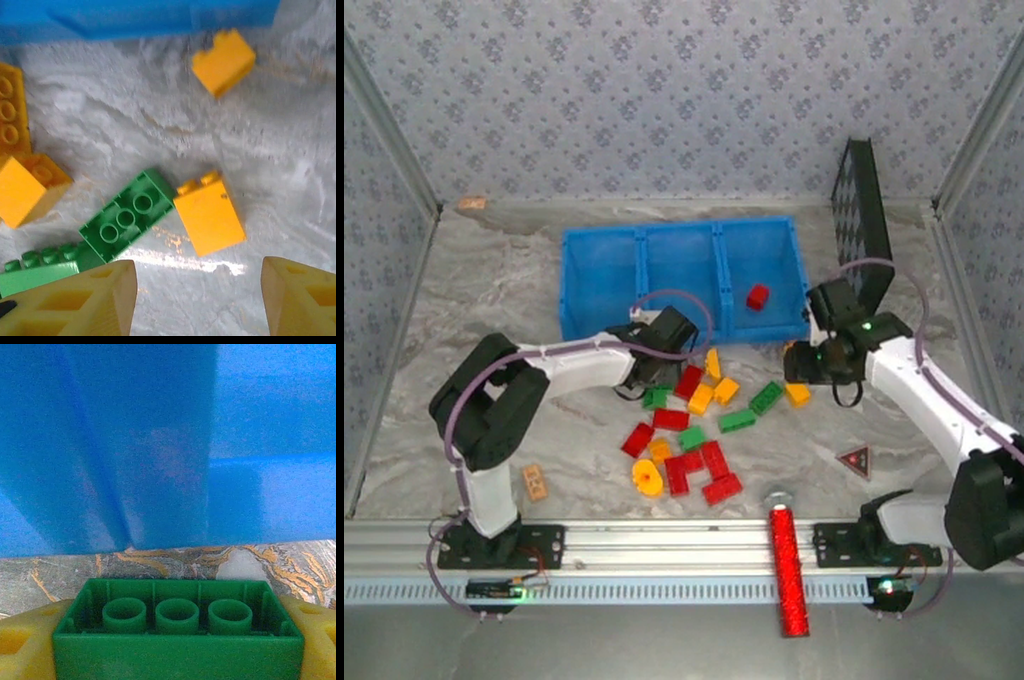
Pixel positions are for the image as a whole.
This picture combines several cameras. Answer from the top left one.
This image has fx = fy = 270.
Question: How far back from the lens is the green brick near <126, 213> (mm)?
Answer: The depth is 187 millimeters.

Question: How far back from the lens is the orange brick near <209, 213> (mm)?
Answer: The depth is 160 millimeters.

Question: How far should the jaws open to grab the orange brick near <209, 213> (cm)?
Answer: 3.1 centimeters, roughly.

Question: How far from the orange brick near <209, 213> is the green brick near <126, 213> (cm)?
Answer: Best guess: 6.1 centimeters.

